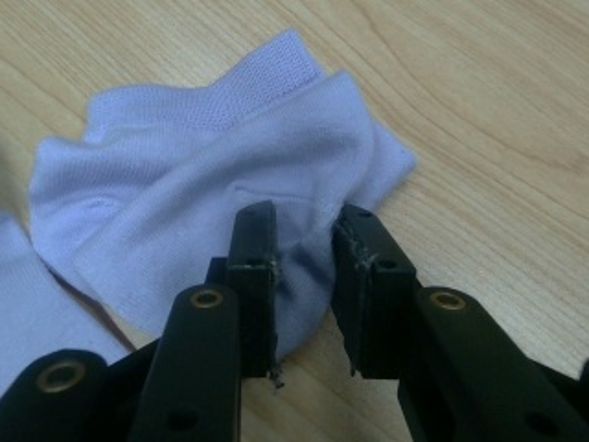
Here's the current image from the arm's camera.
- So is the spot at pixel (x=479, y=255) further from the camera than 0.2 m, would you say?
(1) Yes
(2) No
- (2) No
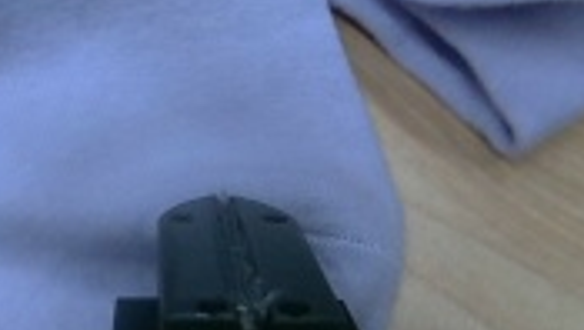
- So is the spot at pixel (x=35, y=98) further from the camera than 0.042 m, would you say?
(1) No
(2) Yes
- (2) Yes
